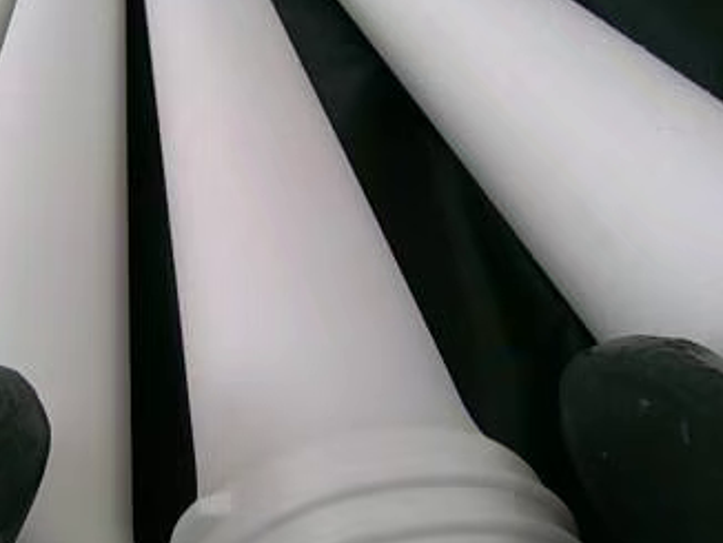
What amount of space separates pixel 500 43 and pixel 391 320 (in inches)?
2.79

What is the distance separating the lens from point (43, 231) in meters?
0.154

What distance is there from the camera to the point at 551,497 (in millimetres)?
97

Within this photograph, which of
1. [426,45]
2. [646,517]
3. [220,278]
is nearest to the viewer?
[646,517]

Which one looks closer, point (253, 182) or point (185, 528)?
point (185, 528)

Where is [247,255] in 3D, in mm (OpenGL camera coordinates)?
(-18, 2, -138)

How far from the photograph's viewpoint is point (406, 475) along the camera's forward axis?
3.66 inches

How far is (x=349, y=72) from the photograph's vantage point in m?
0.233

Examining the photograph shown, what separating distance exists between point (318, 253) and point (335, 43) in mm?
124

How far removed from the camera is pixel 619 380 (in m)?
0.091

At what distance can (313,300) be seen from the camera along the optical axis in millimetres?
128

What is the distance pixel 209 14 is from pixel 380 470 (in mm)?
145

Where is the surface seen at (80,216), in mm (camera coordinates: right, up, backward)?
(-52, 10, -161)

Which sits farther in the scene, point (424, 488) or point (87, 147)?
point (87, 147)

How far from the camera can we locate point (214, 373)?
0.123 metres

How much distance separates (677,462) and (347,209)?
3.10 inches

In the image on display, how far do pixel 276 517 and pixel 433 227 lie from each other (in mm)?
105

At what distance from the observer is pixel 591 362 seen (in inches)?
3.80

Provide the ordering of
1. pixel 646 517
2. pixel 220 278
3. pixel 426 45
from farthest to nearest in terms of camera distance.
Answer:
1. pixel 426 45
2. pixel 220 278
3. pixel 646 517

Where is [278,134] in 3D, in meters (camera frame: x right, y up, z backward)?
(-0.016, 0.025, -0.165)

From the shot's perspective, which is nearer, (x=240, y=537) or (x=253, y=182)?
(x=240, y=537)

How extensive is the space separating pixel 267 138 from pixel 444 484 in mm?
88

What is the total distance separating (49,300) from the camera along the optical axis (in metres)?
0.140
